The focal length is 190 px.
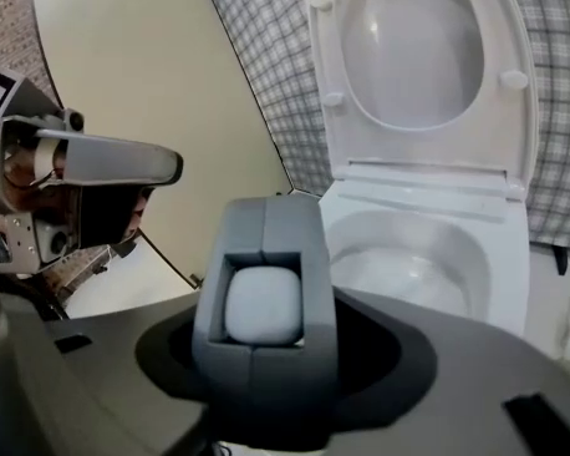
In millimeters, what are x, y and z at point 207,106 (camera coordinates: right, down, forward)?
(-380, -572, 743)

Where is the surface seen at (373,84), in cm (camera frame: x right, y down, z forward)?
(17.5, -26.8, 27.4)

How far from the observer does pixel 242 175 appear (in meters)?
0.970

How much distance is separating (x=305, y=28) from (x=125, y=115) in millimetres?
770

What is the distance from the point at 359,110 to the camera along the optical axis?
28.3 centimetres

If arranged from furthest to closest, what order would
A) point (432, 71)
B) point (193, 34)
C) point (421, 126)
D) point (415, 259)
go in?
point (193, 34) > point (415, 259) > point (421, 126) > point (432, 71)

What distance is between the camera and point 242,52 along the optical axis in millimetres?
716

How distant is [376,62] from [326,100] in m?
0.123

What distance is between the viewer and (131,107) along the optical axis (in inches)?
20.91

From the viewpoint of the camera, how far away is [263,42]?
580mm

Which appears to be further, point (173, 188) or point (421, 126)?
point (173, 188)

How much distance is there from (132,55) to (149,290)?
125.3 centimetres

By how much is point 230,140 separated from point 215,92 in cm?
25.7

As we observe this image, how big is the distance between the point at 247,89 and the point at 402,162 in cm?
95.5

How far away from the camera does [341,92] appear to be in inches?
11.12

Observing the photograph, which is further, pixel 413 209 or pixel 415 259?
pixel 415 259

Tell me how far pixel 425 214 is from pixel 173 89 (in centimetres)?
99.6

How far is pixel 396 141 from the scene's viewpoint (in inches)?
10.87

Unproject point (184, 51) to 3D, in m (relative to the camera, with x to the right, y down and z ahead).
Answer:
(-0.481, -0.806, 0.579)

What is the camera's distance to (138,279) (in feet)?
3.718

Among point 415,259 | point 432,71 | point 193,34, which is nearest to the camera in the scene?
point 432,71

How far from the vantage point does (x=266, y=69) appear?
26.89 inches

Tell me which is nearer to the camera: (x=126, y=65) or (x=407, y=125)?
(x=407, y=125)
